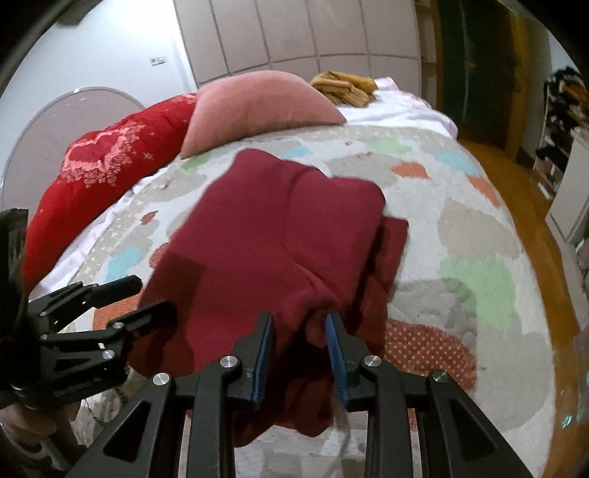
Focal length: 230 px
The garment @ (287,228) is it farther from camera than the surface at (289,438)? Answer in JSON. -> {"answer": true}
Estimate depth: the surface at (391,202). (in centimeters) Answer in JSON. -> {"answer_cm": 25.8}
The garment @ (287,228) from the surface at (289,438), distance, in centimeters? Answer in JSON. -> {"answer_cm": 16.1}
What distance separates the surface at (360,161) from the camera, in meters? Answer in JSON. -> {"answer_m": 0.332}
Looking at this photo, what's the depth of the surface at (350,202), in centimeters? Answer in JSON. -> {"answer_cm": 17.9}
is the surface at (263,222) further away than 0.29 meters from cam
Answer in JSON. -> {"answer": false}
